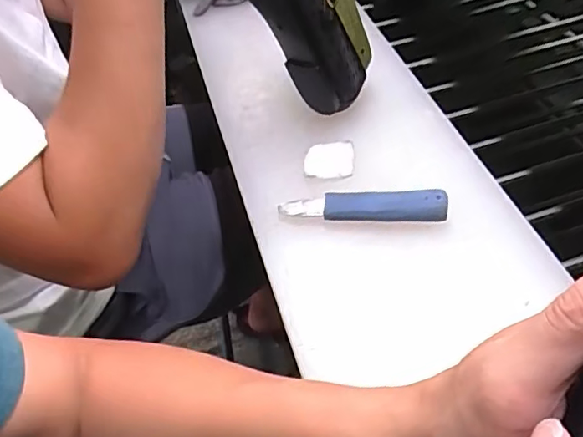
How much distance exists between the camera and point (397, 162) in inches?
22.17

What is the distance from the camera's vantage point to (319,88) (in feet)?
1.99

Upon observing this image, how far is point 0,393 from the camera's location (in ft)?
0.93

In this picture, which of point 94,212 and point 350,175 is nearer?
point 94,212

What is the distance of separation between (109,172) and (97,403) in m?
0.16

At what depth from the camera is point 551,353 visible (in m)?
0.18

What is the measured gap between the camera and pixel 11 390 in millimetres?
289

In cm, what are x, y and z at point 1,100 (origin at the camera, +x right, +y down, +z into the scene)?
(-20.7, -8.5, 42.0)

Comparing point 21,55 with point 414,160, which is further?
point 414,160

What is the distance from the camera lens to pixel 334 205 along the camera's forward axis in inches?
20.57

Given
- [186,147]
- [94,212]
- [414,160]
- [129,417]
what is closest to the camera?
[129,417]

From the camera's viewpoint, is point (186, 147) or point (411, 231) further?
point (186, 147)

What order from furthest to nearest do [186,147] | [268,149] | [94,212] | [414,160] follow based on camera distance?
[186,147] → [268,149] → [414,160] → [94,212]

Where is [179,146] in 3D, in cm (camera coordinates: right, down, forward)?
(-19.0, -12.3, 97.7)

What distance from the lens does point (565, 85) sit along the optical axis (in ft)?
3.31

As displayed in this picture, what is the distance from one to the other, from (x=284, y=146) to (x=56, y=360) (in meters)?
0.34

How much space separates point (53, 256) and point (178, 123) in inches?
22.40

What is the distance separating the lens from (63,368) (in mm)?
331

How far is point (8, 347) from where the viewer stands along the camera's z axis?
302mm

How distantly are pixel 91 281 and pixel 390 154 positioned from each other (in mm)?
307

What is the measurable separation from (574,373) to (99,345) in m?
0.28

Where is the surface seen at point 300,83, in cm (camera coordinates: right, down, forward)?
(1.1, -14.7, 60.9)

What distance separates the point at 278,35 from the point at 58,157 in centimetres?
27.7
